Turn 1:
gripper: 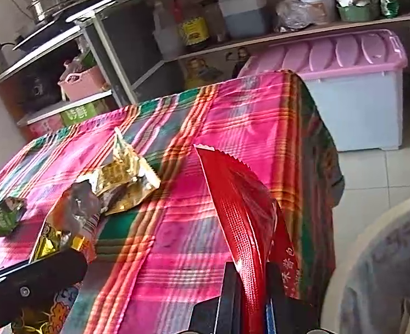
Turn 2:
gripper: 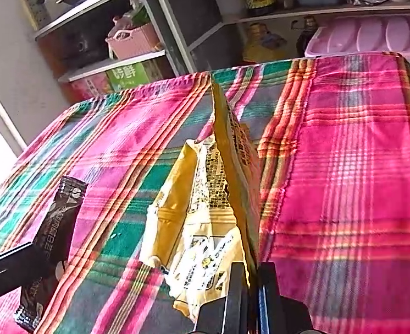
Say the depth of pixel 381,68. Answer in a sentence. Pixel 381,68 lies at roughly 32.8 cm from the camera.
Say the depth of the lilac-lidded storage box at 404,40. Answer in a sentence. The distance between the lens and the lilac-lidded storage box at 404,40 is 77.8 cm.
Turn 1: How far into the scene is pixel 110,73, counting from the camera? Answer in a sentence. Seen from the camera, pixel 110,73 lies at a depth of 113.3 cm.
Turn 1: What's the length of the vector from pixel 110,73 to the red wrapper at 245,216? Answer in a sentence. Measured in 3D, the distance from pixel 110,73 to the red wrapper at 245,216 is 112.6 cm.
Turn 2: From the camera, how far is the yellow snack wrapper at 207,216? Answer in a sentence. Relative to the camera, the yellow snack wrapper at 207,216 sits at a depth of 16.7 cm.
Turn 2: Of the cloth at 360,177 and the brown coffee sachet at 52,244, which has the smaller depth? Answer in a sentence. The cloth at 360,177 and the brown coffee sachet at 52,244 differ in depth, and the closer of them is the brown coffee sachet.
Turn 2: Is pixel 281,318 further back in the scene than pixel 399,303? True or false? false
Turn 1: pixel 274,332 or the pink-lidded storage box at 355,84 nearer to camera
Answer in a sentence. For pixel 274,332 versus the pink-lidded storage box at 355,84, closer to the camera is pixel 274,332.
